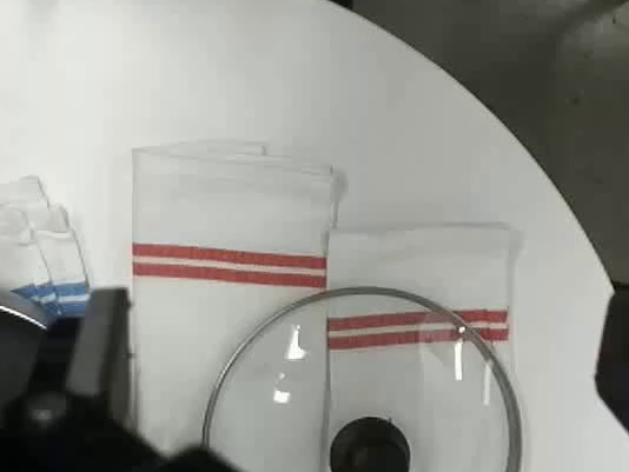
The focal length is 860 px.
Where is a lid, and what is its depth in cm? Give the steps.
Pixel: (363, 417)
Endpoints: (208, 410), (516, 400)
Apparent size = √((516 − 208)² + (410 − 400)²) = 308 px
Real size ≈ 24.3 cm
Depth = focal length × real size / apparent size = 860 × 24.3 / 308 = 67.9 cm
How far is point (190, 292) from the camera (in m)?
0.66
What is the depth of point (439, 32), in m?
1.51
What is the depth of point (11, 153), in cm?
65.4
